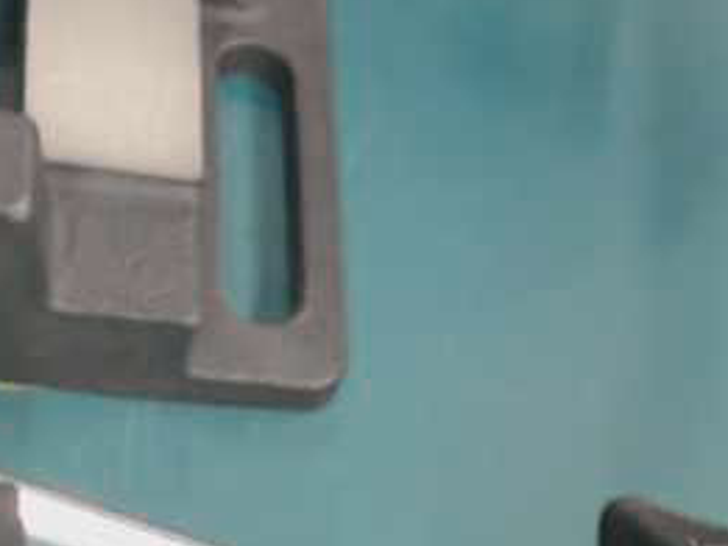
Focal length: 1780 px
Is pixel (4, 424) set back farther from the camera than pixel (500, 235)? Write 1 for yes and 0 for no.

0

Next, the distance between pixel (589, 227) and pixel (464, 435). Give it in inches.

2.5

Is pixel (489, 48) in excess of 11 inches from the lens? Write 1 for yes and 0 for no.

1

Give me the range from the camera to pixel (589, 227). Give it in inches.

15.3

